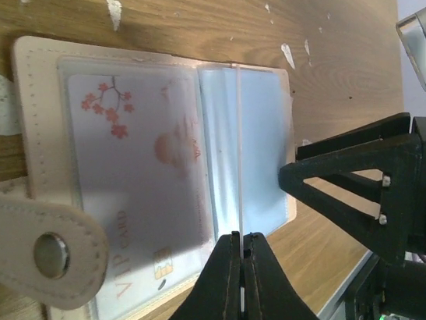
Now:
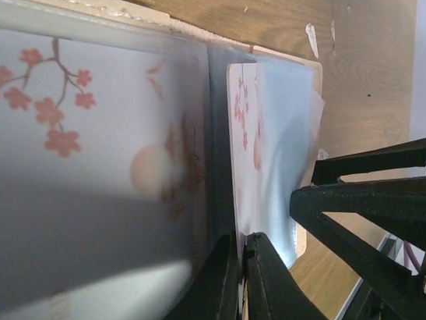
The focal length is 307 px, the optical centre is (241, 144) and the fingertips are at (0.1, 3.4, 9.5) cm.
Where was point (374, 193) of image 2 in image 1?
[337, 156]
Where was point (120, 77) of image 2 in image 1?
[148, 93]
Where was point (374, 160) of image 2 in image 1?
[342, 140]
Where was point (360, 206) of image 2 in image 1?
[330, 168]
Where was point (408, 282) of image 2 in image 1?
[371, 221]
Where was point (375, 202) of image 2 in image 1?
[339, 163]
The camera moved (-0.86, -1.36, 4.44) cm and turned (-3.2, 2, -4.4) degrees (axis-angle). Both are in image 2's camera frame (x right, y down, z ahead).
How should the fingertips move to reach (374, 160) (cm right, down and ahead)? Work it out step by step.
In image 1: (342, 140)
Lens distortion: small
With the camera's turn undone = (342, 140) rotated by (3.2, -2, 4.4) degrees = (331, 130)
Parallax in x = 331 − 374 = -43 px
Pixels from centre = 331 − 241 = 90 px
Depth = (focal length × move right − pixels from centre × move ahead) ÷ parallax = (307 × (-0.86) − 90 × 4.44) ÷ (-43) = (-264.02 − 399.6) ÷ (-43) = -663.62 ÷ (-43) = 15.4 cm
Right of the camera = (x − centre x) × depth ÷ focal length = (374 − 241) × 15.4 ÷ 307 = 6.7 cm
Down from the camera = (y − centre y) × depth ÷ focal length = (160 − 144) × 15.4 ÷ 307 = 0.8 cm
From the fingertips = (right, down, depth) − fingertips = (6.7, 0.8, 15.4) − (0.1, 3.4, 9.5) = (6.6, -2.6, 5.9) cm
Between the fingers? no
